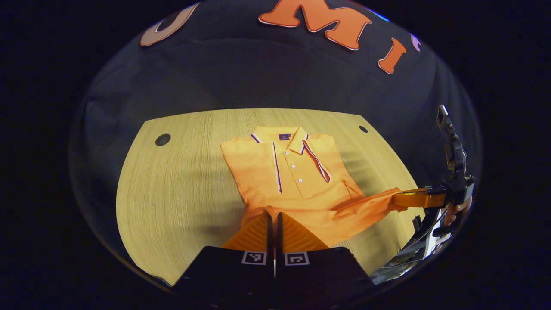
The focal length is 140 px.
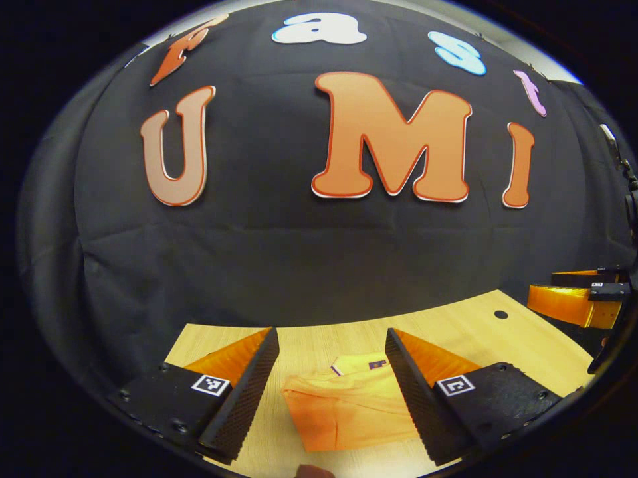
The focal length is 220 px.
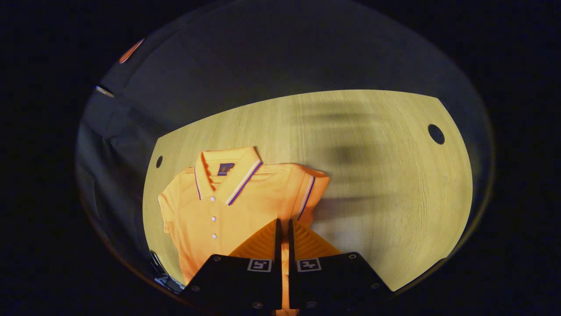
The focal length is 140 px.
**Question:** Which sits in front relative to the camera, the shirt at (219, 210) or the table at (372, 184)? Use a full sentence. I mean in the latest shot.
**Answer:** Comparing the shirt at (219, 210) with the table at (372, 184), the nearer to the camera is the table.

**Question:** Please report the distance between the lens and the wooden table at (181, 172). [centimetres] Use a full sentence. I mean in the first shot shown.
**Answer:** The camera is separated from the wooden table at (181, 172) by 27.6cm.

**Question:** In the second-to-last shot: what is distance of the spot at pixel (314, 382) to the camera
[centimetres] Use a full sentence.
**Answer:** The estimated depth of the spot at pixel (314, 382) from the camera is 34.4cm.

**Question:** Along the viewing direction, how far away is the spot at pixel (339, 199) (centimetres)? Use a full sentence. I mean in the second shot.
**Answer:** The spot at pixel (339, 199) has a depth from the camera of 41.9cm.

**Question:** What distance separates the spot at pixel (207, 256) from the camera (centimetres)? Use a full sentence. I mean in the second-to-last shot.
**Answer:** The distance from the camera to the spot at pixel (207, 256) is 45.6cm.

